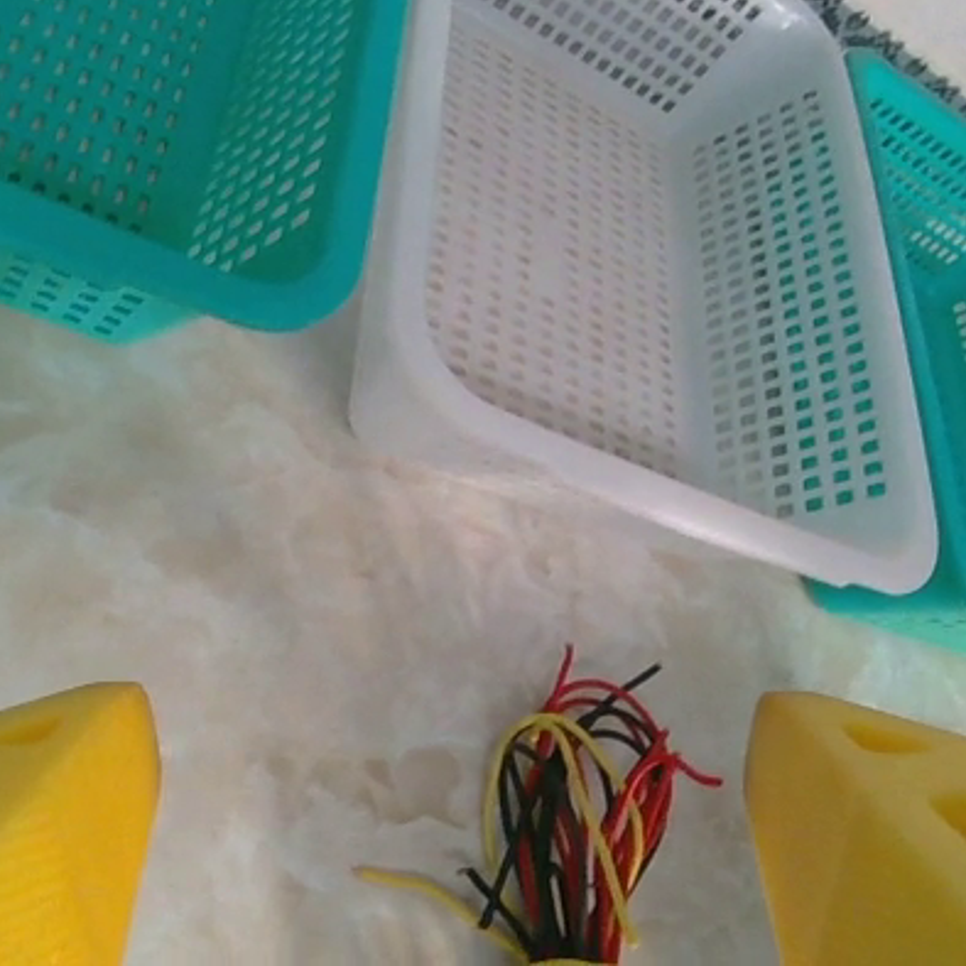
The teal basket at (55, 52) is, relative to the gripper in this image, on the left.
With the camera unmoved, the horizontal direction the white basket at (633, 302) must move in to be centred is left.
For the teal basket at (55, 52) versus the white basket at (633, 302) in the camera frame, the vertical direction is up.
